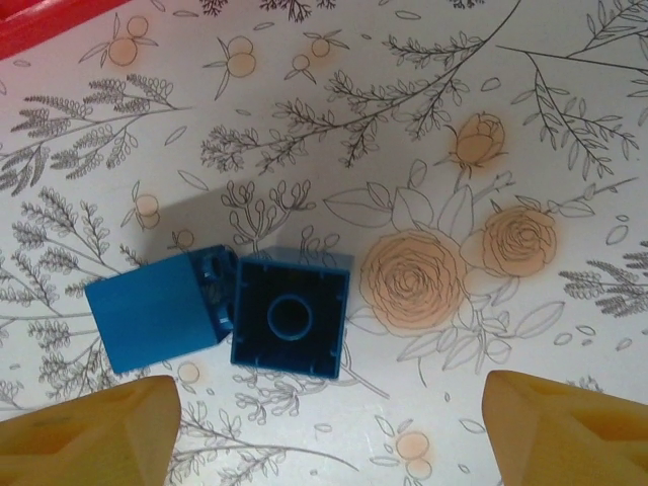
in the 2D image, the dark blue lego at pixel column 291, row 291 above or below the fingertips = Above.
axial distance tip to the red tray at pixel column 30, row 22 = 7 centimeters.
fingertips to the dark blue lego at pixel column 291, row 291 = Left by 1 centimeter, up by 1 centimeter and forward by 3 centimeters.
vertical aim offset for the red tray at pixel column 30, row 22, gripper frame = Up by 8 centimeters.
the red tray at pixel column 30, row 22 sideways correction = Left by 9 centimeters.
